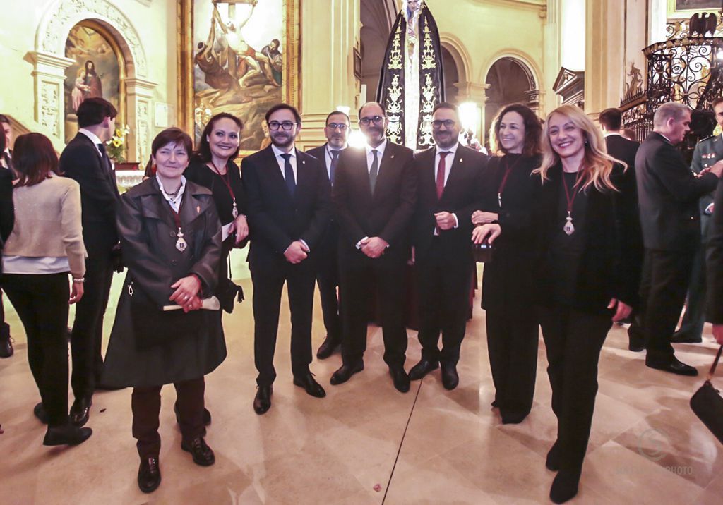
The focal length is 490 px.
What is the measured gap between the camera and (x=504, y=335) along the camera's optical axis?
273 cm

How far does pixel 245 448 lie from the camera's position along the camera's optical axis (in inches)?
96.9

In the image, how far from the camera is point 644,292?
3.89 m

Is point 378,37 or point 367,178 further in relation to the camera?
point 378,37

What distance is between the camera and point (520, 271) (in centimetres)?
265

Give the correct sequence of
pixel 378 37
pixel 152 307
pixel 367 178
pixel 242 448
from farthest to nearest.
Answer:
pixel 378 37 → pixel 367 178 → pixel 242 448 → pixel 152 307

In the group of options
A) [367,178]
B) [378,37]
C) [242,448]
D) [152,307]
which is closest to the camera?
[152,307]

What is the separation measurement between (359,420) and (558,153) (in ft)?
5.74

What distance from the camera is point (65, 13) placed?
8.91 metres

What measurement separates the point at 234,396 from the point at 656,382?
110 inches

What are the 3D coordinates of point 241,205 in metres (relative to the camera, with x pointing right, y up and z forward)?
(-0.71, 0.28, 2.90)

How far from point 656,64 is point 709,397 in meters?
9.28

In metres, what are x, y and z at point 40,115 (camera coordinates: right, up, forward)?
(-5.59, 2.39, 8.52)

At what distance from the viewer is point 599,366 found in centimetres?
358

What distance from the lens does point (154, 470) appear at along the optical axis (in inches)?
84.4

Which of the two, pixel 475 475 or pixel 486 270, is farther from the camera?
pixel 486 270

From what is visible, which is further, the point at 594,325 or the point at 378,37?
the point at 378,37

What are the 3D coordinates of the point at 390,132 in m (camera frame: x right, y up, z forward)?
(0.32, 1.36, 5.52)

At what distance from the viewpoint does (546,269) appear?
7.16 feet

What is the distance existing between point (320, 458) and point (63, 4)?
9.96 meters

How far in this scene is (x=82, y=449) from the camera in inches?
95.7

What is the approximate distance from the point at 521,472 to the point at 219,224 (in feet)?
5.93

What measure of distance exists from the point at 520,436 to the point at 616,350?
1.83 metres
